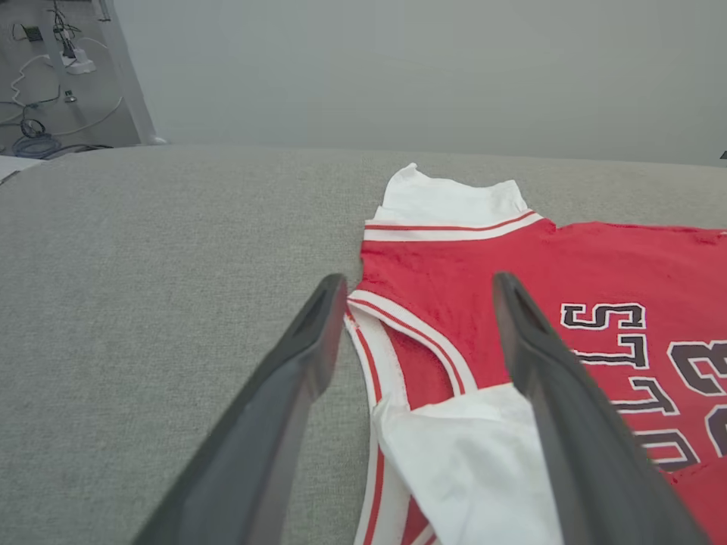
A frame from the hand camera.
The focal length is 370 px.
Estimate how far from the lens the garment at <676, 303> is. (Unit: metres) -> 0.263 metres
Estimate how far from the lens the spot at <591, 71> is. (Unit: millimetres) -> 581 millimetres
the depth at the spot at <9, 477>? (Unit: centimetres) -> 19.0 centimetres
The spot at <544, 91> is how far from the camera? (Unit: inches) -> 24.0 inches
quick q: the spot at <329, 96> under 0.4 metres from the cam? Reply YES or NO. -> NO
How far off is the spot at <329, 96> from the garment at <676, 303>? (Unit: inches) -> 22.3 inches
